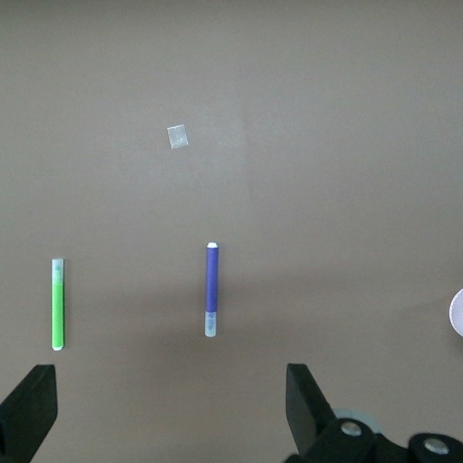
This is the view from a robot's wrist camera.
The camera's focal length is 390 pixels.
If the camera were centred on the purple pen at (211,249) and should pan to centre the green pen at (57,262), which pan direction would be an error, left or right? right
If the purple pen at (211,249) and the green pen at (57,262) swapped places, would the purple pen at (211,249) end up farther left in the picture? yes
